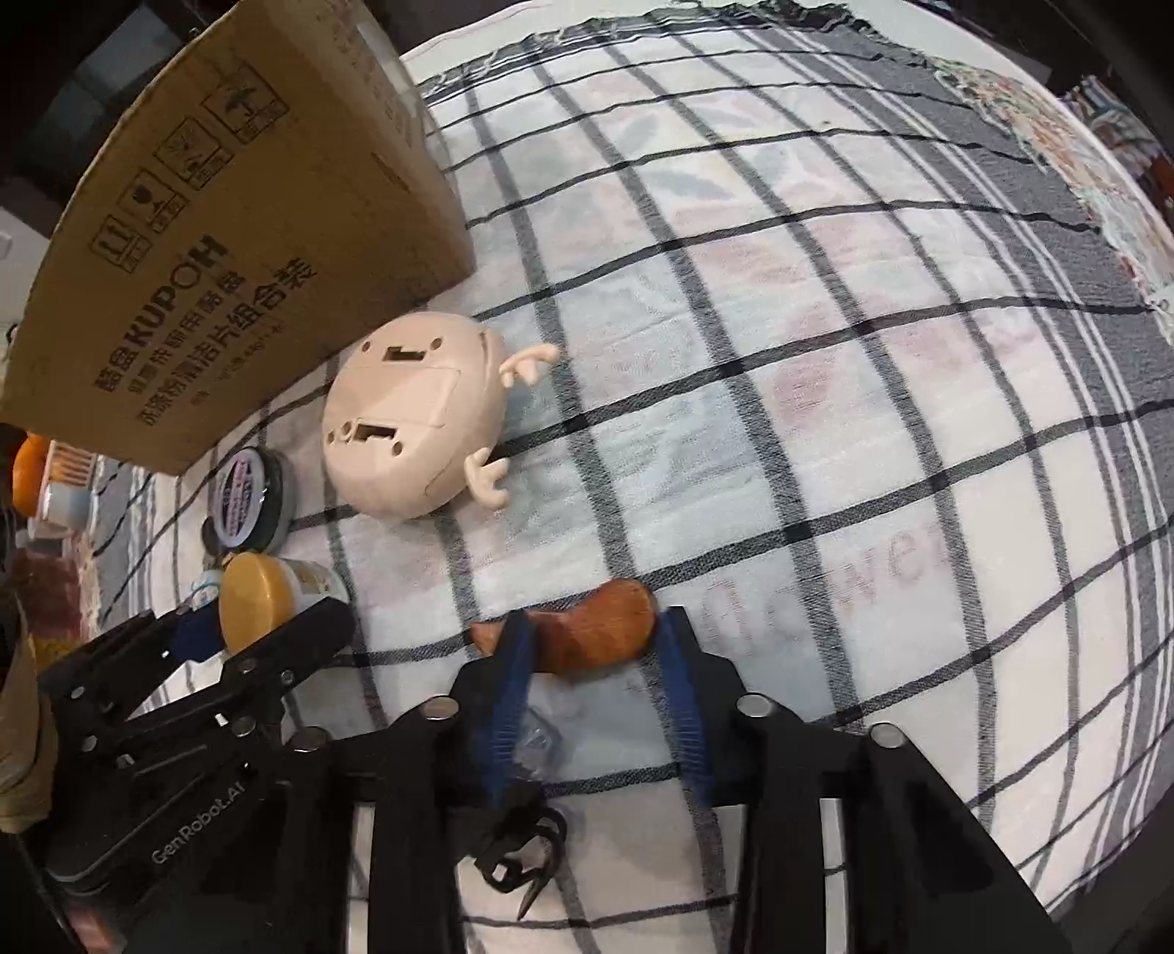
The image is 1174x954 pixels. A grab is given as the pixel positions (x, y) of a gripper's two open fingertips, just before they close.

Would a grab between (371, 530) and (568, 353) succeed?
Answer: Yes

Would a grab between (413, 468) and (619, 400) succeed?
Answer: No

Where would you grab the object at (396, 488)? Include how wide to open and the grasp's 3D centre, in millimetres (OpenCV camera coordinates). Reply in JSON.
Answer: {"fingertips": [[365, 525], [528, 341]], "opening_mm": 85, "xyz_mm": [-51, -24, 144]}

